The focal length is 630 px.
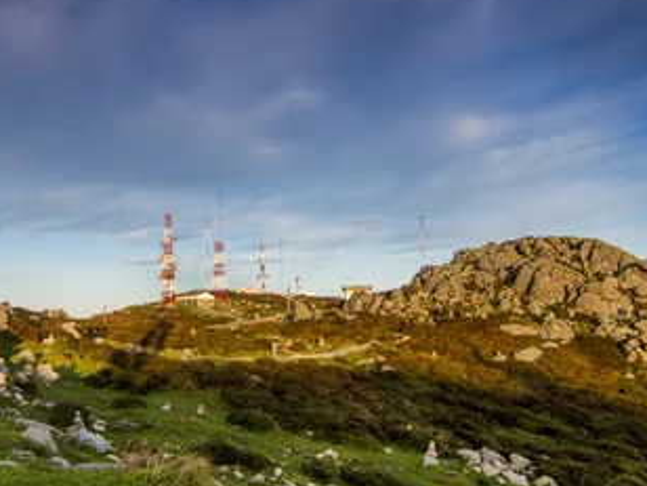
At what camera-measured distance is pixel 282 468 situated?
24327 mm

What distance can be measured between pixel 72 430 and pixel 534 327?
7232 centimetres

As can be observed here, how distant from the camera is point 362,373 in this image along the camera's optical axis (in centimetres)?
5850

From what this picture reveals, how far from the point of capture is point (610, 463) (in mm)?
38512

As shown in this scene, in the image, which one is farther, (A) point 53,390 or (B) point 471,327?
(B) point 471,327

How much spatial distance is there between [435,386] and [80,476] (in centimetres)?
4544

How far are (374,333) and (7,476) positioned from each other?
69158 millimetres

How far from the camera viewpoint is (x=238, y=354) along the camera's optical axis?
6282 cm

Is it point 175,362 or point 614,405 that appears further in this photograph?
point 614,405

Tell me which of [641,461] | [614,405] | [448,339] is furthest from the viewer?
[448,339]

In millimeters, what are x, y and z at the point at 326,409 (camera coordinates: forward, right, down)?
(39234, 33, 10383)

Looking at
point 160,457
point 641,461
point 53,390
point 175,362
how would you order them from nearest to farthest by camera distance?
point 160,457 < point 53,390 < point 641,461 < point 175,362

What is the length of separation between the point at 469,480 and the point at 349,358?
3878 cm

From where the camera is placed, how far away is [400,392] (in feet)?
170

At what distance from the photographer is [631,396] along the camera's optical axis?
6381cm

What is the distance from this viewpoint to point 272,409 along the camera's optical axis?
124 ft

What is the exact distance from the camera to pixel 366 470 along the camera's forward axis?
26464mm

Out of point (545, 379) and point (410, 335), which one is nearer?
point (545, 379)

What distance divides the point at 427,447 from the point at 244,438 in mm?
11175

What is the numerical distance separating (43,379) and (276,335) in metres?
43.7

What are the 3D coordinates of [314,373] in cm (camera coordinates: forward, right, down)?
(5349, -101, 1115)

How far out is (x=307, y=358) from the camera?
66010 millimetres

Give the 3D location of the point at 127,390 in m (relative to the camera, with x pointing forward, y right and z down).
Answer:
(37.52, -12.29, 9.30)
